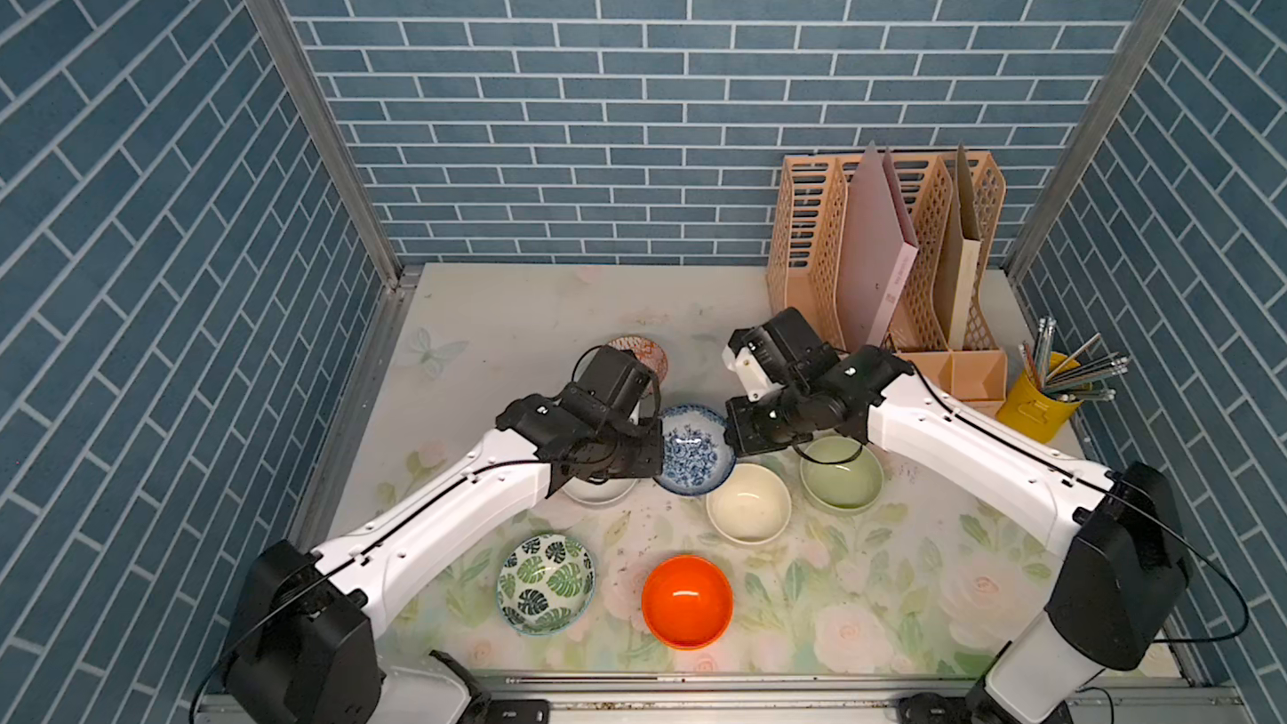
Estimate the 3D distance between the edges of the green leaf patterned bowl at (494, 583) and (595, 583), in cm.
12.7
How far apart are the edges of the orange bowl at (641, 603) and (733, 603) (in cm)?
11.6
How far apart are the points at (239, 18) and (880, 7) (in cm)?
84.8
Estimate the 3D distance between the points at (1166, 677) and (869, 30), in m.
0.920
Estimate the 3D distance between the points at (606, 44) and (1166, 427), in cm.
93.9
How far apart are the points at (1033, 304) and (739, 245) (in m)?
0.568
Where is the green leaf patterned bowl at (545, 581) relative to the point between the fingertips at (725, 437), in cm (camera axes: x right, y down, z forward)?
-23.5, 19.3, 2.5
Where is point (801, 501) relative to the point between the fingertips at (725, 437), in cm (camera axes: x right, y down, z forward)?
11.6, 11.0, 10.5
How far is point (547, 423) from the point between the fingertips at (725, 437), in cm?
31.3
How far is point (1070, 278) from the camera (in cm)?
111.2
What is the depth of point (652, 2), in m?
0.887
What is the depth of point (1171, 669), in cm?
81.1
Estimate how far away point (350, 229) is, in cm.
114.2
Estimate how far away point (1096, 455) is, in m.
1.043
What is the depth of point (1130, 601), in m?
0.442
